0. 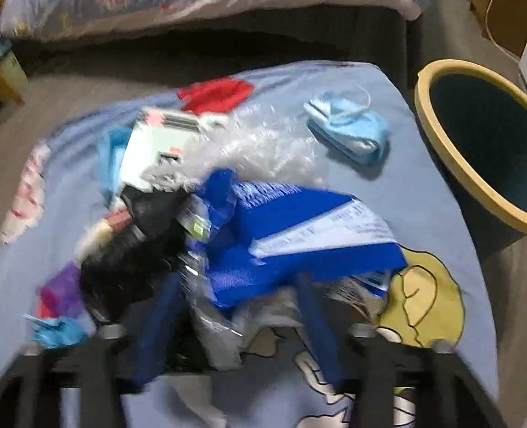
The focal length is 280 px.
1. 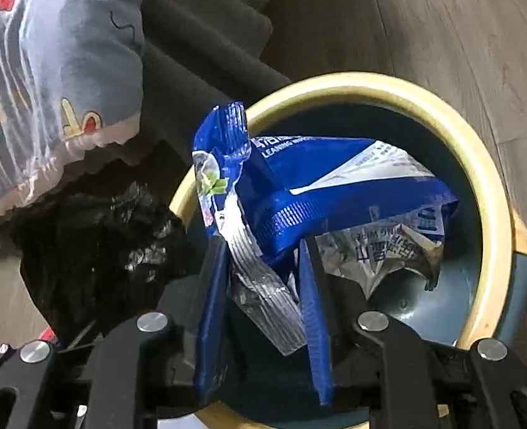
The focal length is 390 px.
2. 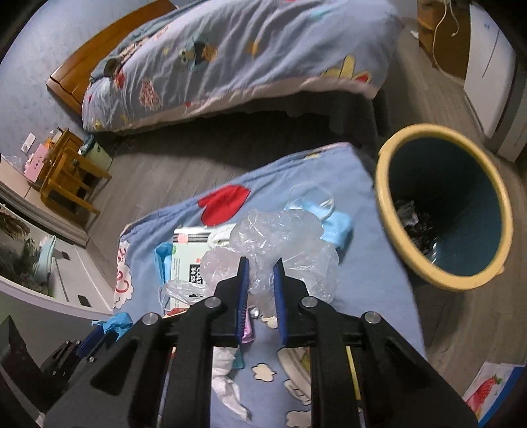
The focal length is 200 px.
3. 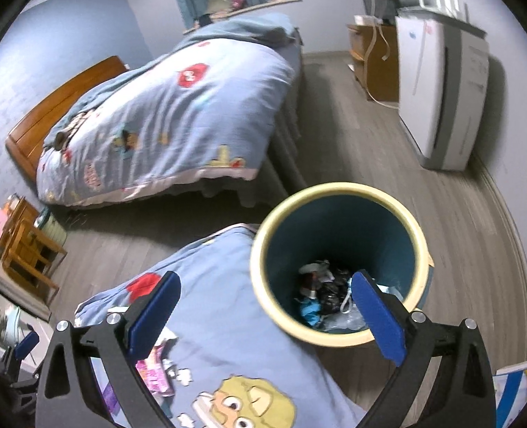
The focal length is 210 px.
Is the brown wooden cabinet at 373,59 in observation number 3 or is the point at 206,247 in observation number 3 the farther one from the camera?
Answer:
The brown wooden cabinet at 373,59 in observation number 3.
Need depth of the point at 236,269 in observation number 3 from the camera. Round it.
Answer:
About 33 cm.
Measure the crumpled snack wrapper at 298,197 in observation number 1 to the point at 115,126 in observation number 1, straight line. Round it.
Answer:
About 24 cm.
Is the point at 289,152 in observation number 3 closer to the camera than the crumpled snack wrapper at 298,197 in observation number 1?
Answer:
No.
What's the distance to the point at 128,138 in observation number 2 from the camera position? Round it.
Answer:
About 123 cm.
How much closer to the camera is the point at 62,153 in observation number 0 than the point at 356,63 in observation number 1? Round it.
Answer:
31 cm.
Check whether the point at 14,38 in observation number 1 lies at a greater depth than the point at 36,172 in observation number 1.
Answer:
No.
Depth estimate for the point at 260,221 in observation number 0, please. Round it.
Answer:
About 14 cm.
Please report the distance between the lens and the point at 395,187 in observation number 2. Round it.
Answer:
About 32 cm.
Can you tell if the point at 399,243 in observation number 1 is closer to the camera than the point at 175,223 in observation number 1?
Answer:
Yes.
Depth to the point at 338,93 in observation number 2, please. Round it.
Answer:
About 36 cm.
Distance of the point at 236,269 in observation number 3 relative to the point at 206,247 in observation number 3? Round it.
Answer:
About 8 cm.
